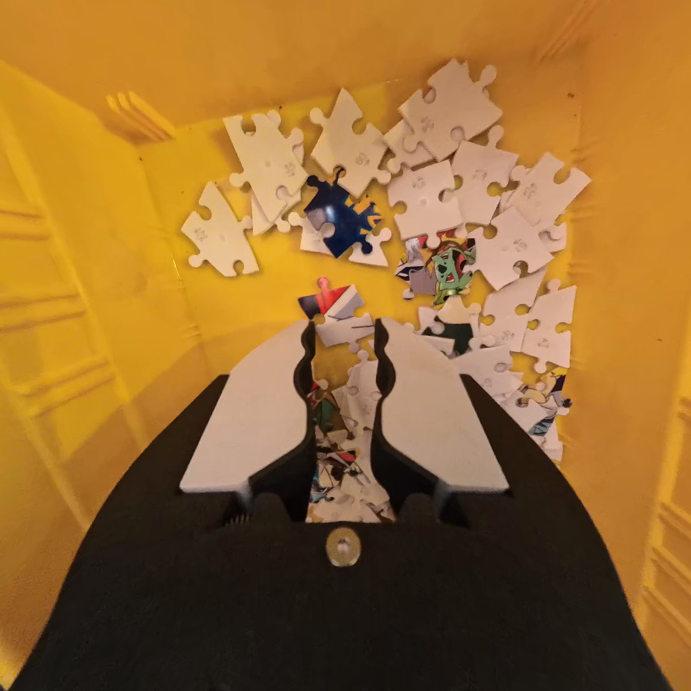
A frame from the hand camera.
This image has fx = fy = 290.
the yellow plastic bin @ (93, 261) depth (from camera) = 9.8 centimeters
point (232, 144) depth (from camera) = 12.2 centimeters
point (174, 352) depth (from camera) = 12.9 centimeters
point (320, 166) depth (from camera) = 12.1 centimeters
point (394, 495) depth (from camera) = 7.5 centimeters
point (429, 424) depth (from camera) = 7.6 centimeters
